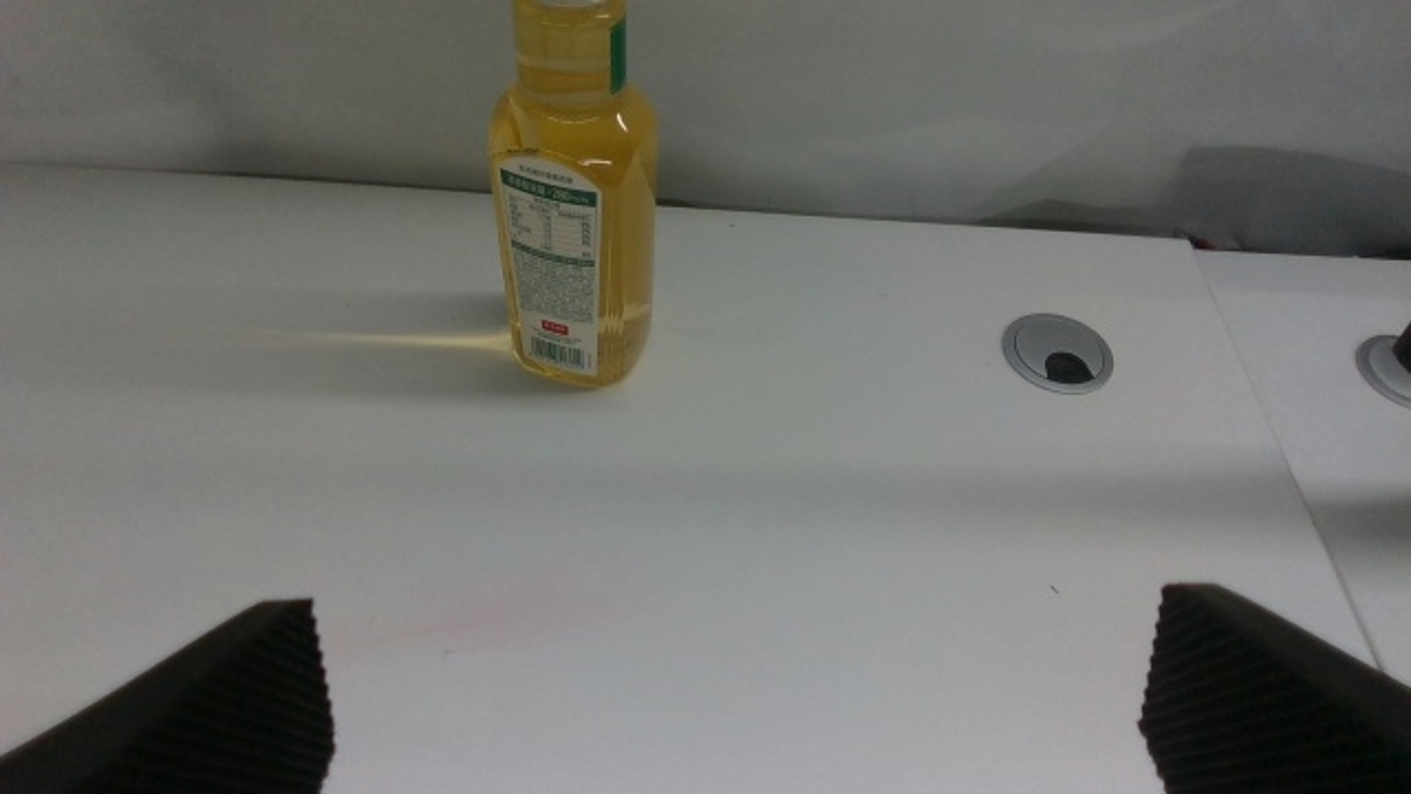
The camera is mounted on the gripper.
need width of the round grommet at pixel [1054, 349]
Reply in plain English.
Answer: Something like 5.5 cm.
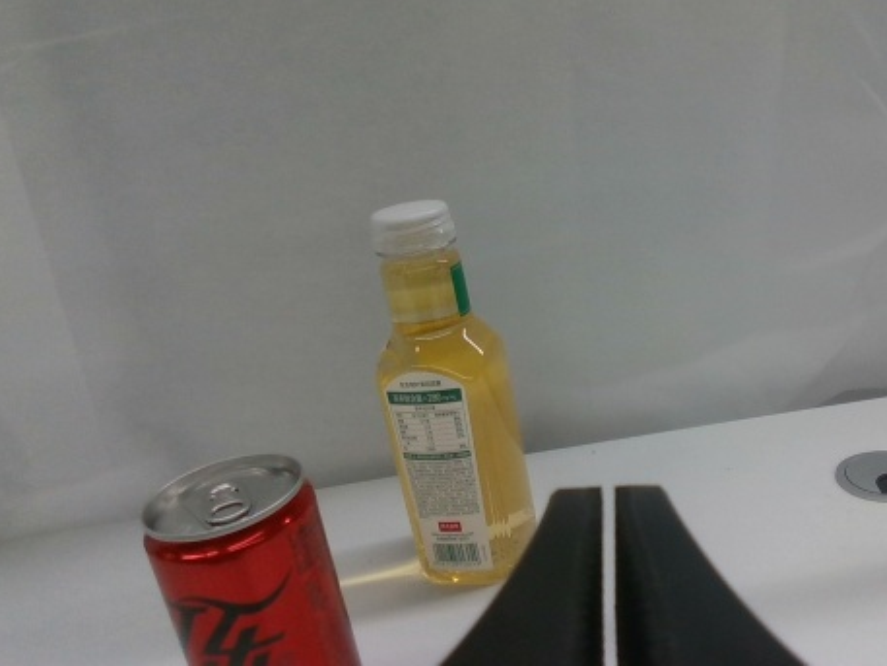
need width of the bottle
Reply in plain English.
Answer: Something like 6.6 cm.
